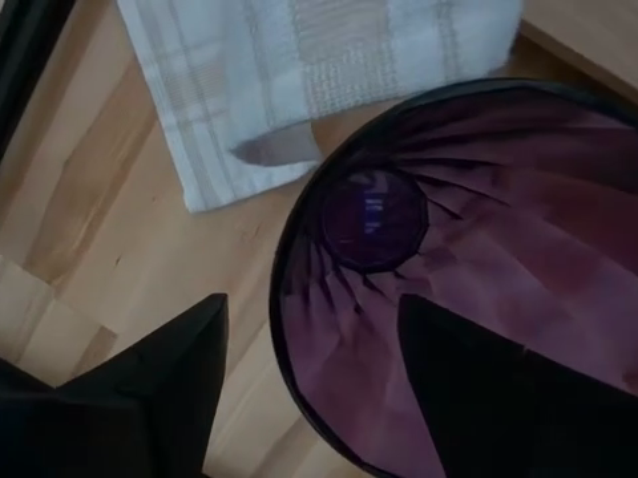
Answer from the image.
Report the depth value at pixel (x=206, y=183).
23.8 cm

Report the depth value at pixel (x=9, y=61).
21.7 cm

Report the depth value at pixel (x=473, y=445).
7.6 cm

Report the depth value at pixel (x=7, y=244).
24.5 cm

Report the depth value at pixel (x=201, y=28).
22.2 cm

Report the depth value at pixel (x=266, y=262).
25.2 cm

